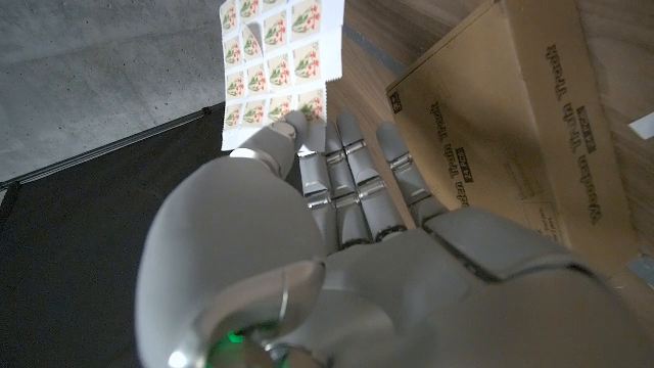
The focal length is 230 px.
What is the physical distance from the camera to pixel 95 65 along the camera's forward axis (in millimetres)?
655

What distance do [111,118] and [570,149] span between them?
107.1cm

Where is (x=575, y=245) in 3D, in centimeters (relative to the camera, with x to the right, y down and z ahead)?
(17.7, 3.6, 15.9)

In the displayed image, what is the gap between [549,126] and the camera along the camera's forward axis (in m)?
0.154

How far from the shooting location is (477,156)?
195mm

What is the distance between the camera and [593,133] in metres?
0.162

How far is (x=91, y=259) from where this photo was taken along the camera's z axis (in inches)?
18.24

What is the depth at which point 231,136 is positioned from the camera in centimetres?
17.0

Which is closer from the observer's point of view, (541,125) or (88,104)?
(541,125)

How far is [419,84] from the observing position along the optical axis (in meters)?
0.225

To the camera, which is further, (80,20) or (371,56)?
(80,20)

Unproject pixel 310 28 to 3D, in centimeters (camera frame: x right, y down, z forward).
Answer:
(-0.7, -8.2, 12.5)

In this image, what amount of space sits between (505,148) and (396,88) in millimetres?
126

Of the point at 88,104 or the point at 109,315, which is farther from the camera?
the point at 88,104

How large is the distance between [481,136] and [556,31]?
73mm

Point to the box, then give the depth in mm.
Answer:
[511, 133], 166 mm

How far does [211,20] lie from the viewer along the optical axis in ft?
2.312

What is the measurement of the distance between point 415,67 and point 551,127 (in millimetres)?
119
